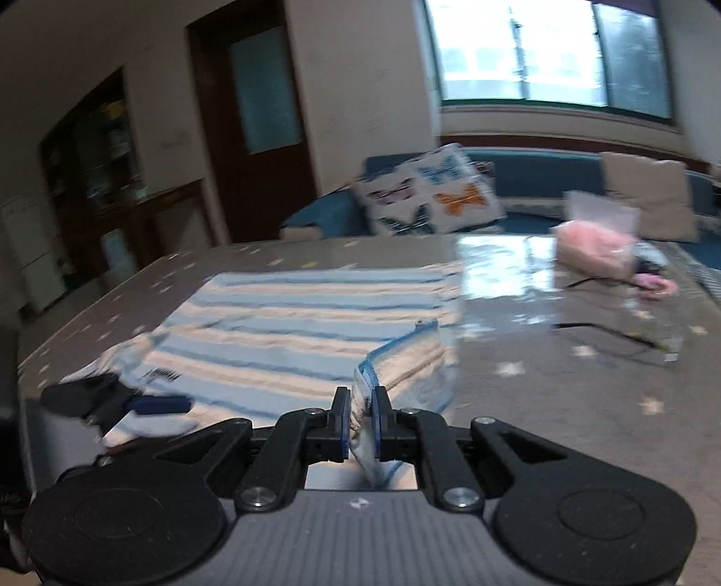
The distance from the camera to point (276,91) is 2.299 m.
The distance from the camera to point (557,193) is 1.625 m.
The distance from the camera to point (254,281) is 0.561 m.
